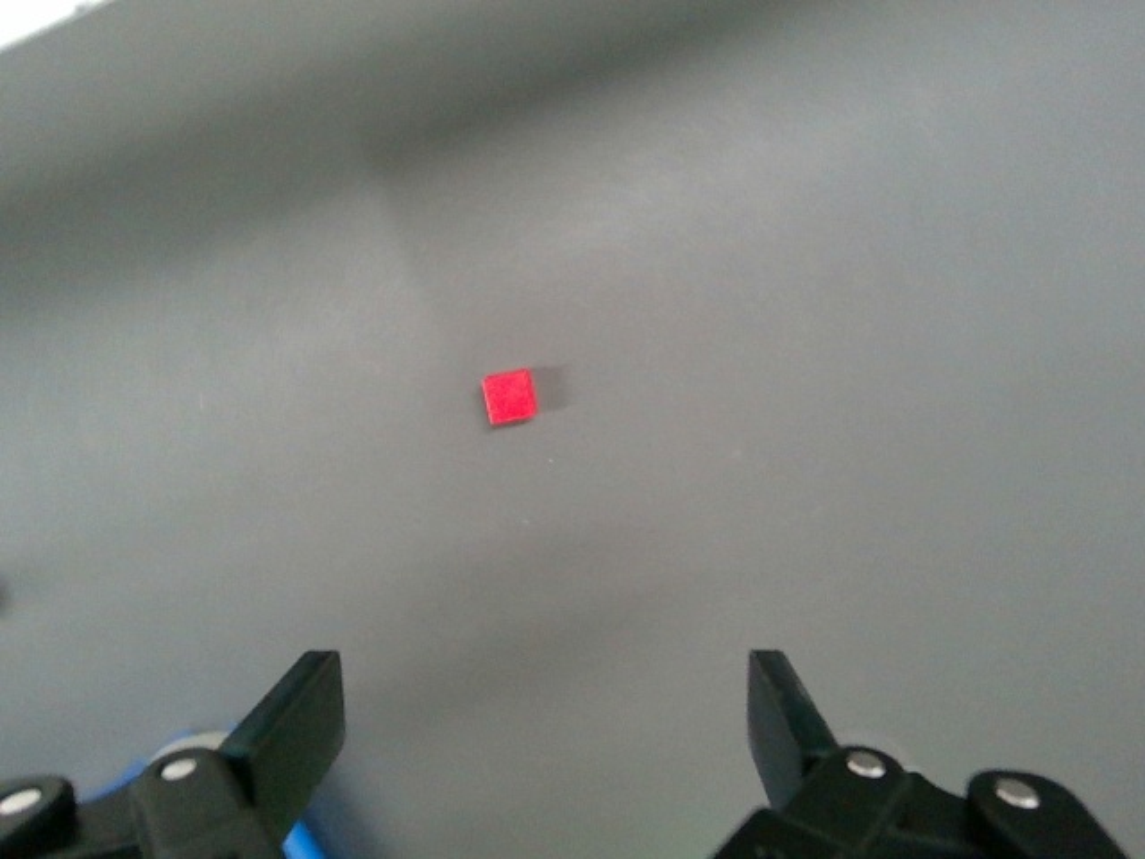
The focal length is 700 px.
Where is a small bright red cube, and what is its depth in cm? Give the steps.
Position in the image: (510, 401)
Opposite edges: (485, 401), (534, 392)
Size in pixels = sqrt((534 - 485)^2 + (401 - 392)^2) = 50 px
True size: about 4.1 cm
Depth = focal length * true size / size in pixels = 700 * 4.1 / 50 = 57.4 cm
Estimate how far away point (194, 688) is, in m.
0.631
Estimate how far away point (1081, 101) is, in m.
0.534
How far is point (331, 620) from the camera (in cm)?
61.6
